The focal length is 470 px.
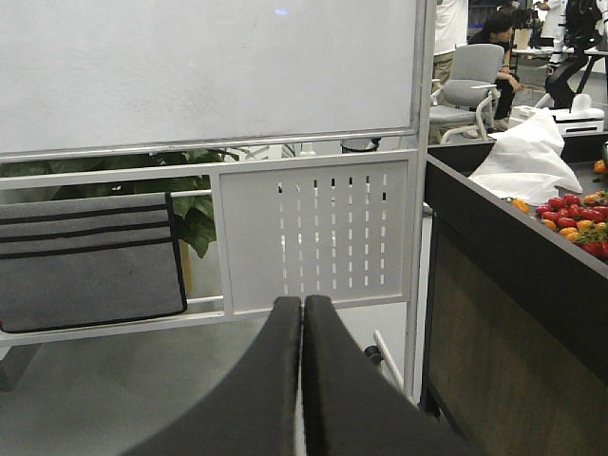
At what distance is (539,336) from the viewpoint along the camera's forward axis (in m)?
0.77

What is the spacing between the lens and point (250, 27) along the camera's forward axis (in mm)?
882

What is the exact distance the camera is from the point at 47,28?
833 millimetres

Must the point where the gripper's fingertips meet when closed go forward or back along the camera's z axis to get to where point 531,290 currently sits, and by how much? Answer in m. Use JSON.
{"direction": "forward", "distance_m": 0.583}

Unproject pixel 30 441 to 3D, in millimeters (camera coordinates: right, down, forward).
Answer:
(-775, 632, 1319)

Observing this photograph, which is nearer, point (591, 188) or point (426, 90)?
point (426, 90)

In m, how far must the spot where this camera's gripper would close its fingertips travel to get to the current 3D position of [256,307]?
0.92

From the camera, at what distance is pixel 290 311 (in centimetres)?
8.5

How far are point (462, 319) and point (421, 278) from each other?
0.26m

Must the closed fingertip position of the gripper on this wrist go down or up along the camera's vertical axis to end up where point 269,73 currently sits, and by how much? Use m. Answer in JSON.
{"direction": "up", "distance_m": 0.312}

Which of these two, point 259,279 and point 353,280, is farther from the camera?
point 353,280

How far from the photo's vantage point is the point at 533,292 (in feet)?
2.30

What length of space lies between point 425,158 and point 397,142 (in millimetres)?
77

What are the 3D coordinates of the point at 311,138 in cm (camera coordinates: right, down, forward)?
(1.1, -16.5, 98.0)

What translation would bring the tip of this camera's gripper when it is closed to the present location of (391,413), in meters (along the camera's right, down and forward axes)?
(0.013, 0.000, -0.050)

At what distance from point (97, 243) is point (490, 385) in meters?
0.83

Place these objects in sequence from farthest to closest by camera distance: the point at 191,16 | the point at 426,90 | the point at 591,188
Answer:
the point at 591,188 > the point at 426,90 > the point at 191,16

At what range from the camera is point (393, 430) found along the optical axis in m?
0.06

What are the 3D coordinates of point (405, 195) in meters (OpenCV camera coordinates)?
(0.226, -0.049, 1.064)

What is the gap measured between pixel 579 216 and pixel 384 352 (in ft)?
2.70

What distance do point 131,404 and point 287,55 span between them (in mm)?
1058

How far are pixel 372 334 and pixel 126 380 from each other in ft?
2.73

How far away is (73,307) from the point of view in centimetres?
102.4

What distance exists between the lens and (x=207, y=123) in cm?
94.0

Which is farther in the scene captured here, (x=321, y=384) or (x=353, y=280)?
(x=353, y=280)

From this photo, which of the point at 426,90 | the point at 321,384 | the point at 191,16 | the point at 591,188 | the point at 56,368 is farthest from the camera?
the point at 56,368

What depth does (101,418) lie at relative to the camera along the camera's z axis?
1386 millimetres
